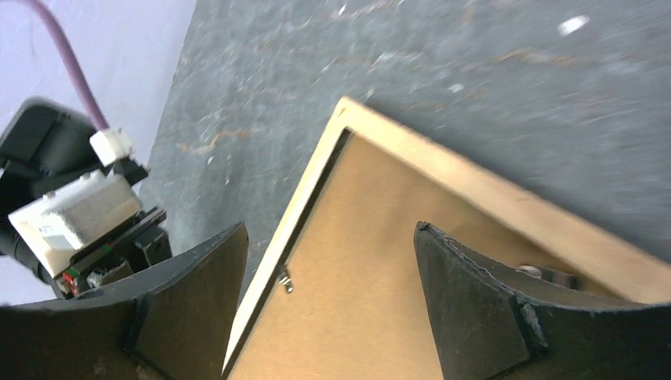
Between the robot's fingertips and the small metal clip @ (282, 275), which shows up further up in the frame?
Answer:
the robot's fingertips
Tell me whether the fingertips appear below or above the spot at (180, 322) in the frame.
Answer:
above
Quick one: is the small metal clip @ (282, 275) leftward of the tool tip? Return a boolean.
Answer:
true
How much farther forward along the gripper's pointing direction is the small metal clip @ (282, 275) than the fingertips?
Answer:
around 2.6 centimetres
